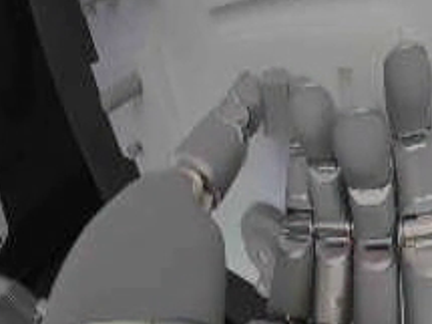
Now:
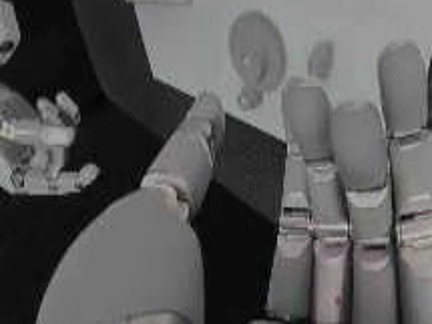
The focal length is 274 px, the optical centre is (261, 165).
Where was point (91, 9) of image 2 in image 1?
[91, 141]
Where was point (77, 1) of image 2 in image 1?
[77, 129]
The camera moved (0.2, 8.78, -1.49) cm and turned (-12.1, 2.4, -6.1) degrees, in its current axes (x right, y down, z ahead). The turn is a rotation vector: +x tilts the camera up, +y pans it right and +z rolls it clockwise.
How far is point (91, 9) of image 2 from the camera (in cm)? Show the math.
Same point in image 1: (91, 141)
Lens distortion: too large to triangulate
Depth ≈ 49.1 cm
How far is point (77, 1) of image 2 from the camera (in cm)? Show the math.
Same point in image 1: (77, 129)
Lens distortion: too large to triangulate
Depth ≈ 52.6 cm
